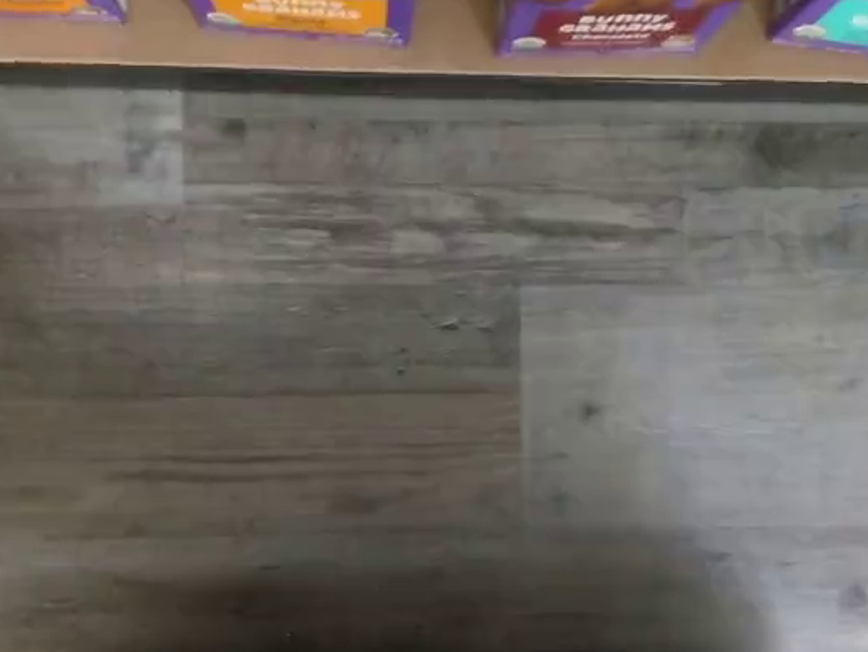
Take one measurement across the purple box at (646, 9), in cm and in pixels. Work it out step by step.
True size ≈ 14.0 cm
Opposite edges: (503, 9), (736, 9)
Apparent size = 736 − 503 = 233 px
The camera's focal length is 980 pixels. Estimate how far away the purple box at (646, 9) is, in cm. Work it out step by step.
Depth = focal length × true size ÷ apparent size = 980 × 14.0 ÷ 233 = 58.9 cm
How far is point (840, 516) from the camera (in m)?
0.755
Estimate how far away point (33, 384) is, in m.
0.714
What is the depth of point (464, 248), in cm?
73.7
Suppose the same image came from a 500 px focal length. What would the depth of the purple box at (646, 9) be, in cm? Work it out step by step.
Depth = focal length × true size ÷ apparent size = 500 × 14.0 ÷ 233 = 30.0 cm
